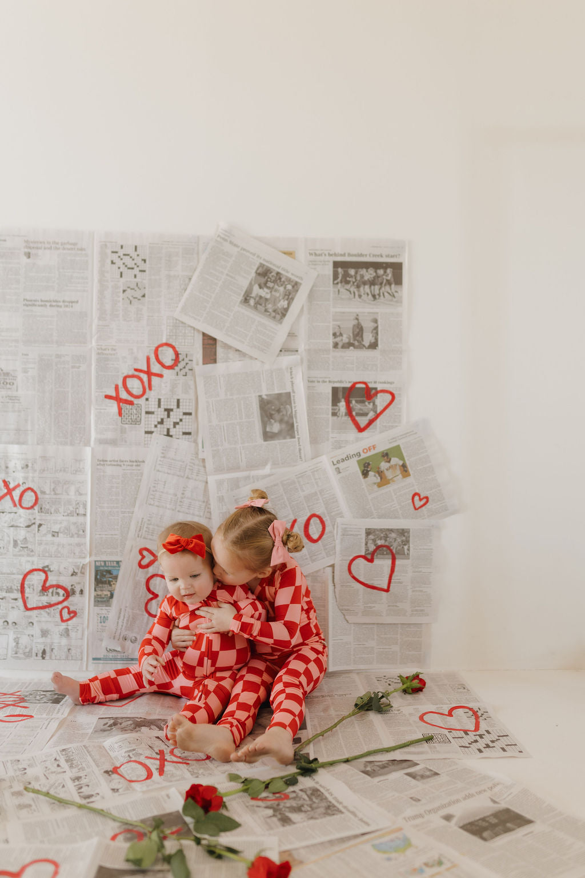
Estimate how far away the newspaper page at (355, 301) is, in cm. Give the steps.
Edges: (364, 240), (365, 379)
Physical size ≈ 37.6 cm
Apparent size = √((365 - 364)² + (379 - 240)²) = 139 px
Focal length ≈ 620 px
Distance = focal length · physical size / apparent size = 620 · 37.6 / 139 = 167.7 cm
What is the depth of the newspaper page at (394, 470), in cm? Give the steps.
Edges: (344, 502), (447, 463)
Physical size ≈ 30.2 cm
Apparent size = √((447 - 344)² + (502 - 463)²) = 110 px
Distance = focal length · physical size / apparent size = 620 · 30.2 / 110 = 170.2 cm
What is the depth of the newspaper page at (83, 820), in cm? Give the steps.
Edges: (4, 821), (185, 820)
Physical size ≈ 29.5 cm
Apparent size = √((185 - 4)² + (821 - 820)²) = 181 px
Distance = focal length · physical size / apparent size = 620 · 29.5 / 181 = 101.0 cm
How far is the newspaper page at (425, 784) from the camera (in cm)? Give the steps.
Edges: (347, 786), (499, 780)
Physical size ≈ 28.5 cm
Apparent size = √((499 - 347)² + (786 - 780)²) = 152 px
Distance = focal length · physical size / apparent size = 620 · 28.5 / 152 = 116.2 cm
